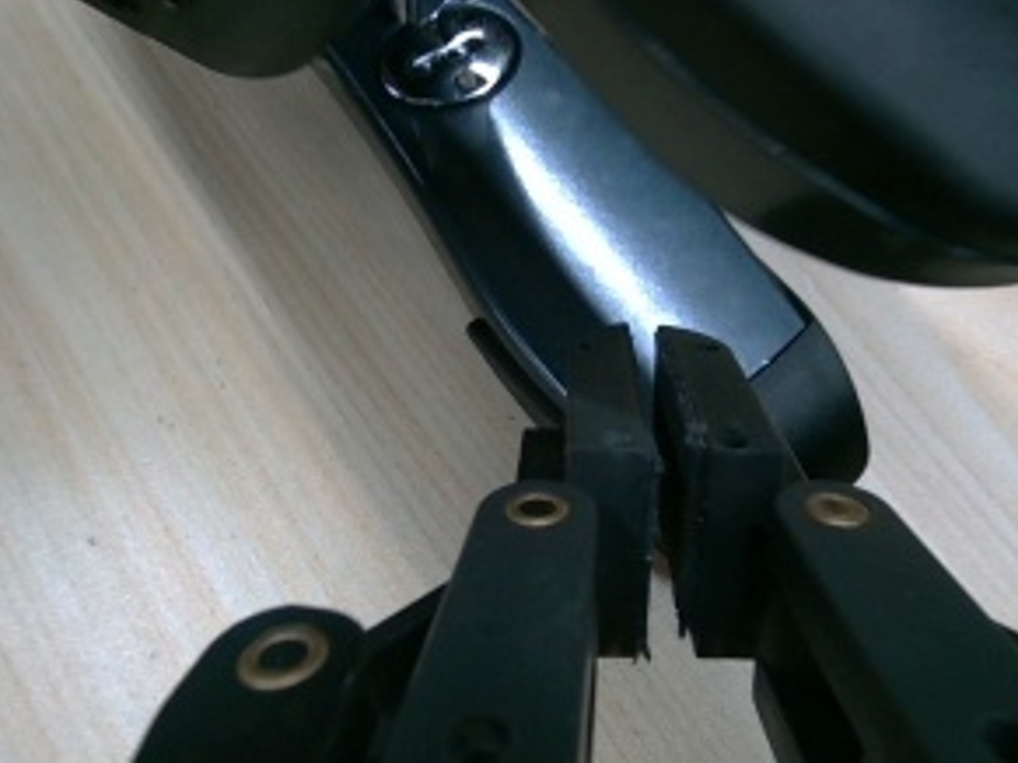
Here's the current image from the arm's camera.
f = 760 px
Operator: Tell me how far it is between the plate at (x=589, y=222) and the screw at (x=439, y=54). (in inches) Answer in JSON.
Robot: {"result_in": 1.8}
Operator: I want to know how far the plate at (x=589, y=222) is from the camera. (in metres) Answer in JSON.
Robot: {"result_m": 0.134}
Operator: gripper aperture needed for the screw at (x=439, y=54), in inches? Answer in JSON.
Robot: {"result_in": 1.0}
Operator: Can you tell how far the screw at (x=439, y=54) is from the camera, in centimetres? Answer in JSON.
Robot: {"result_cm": 14.4}
